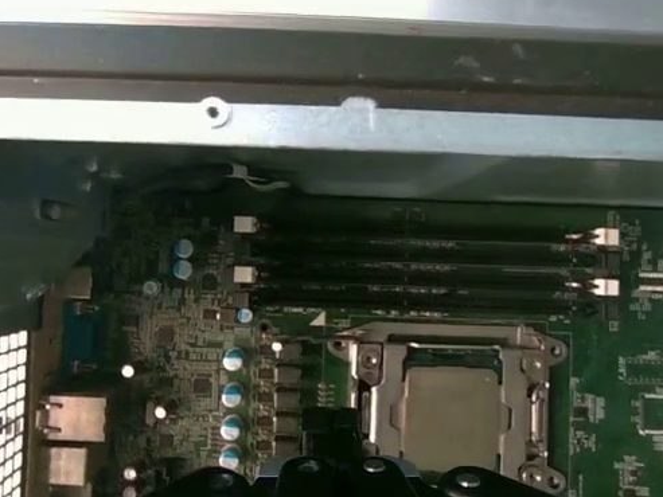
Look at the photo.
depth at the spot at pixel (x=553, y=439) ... 23.8 cm
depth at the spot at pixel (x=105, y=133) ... 8.2 cm
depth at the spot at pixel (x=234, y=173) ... 18.7 cm
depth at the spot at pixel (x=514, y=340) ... 23.5 cm
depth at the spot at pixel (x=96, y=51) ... 8.1 cm
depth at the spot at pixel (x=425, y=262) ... 23.4 cm
